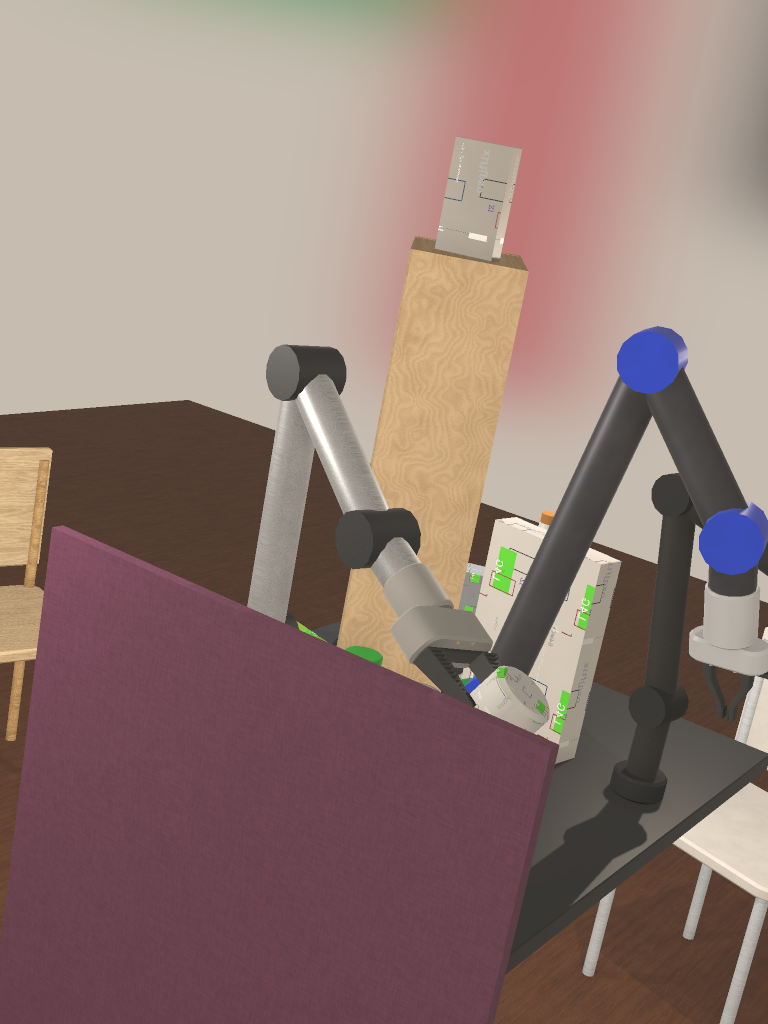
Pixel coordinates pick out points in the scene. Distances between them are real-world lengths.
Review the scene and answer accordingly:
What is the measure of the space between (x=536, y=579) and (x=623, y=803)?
1.321ft

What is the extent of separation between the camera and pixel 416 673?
2.23 m

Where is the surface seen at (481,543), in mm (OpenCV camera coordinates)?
(468, 151, 6686)

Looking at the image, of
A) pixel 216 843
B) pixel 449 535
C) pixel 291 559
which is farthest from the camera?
pixel 449 535

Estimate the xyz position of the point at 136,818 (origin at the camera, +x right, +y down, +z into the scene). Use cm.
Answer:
(-33.4, 41.4, 188.0)

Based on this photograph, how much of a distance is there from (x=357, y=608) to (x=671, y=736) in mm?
580

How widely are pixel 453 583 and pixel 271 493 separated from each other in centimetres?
38.8

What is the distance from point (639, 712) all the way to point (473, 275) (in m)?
0.69

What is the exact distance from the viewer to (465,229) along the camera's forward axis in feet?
6.95

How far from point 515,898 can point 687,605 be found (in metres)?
4.94

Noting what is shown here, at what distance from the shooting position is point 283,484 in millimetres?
1936

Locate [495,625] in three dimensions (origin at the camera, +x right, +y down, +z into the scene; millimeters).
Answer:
(176, 179, 2199)

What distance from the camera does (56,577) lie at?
191.3cm

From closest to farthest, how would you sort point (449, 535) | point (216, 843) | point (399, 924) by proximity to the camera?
point (399, 924)
point (216, 843)
point (449, 535)

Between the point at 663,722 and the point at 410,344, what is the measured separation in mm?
671

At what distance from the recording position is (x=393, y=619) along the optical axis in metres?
2.21

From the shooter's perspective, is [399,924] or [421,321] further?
[421,321]

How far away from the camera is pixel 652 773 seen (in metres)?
2.06

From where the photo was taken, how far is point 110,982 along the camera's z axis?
76.78 inches

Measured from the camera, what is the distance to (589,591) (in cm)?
206.6

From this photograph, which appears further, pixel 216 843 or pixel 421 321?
pixel 421 321

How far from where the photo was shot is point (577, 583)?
2081mm
